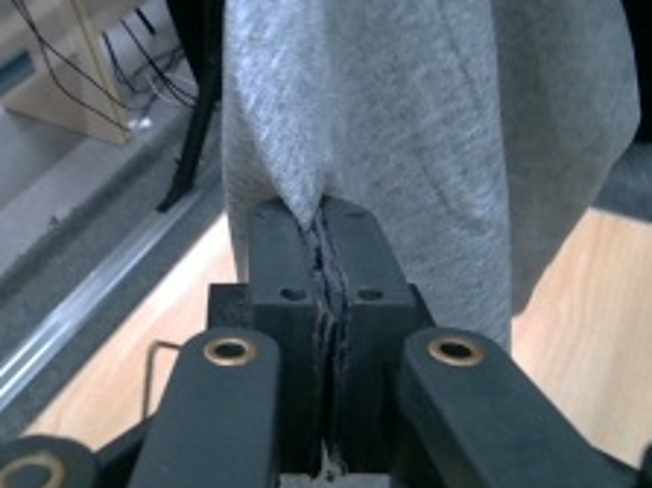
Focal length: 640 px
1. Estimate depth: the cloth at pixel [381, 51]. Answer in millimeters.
Somewhere near 131 millimeters.
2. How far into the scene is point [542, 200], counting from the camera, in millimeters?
Maybe 207 millimeters.
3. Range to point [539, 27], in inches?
Its depth is about 6.8 inches.
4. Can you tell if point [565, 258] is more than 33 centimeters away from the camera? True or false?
true
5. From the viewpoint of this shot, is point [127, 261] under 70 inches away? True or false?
true
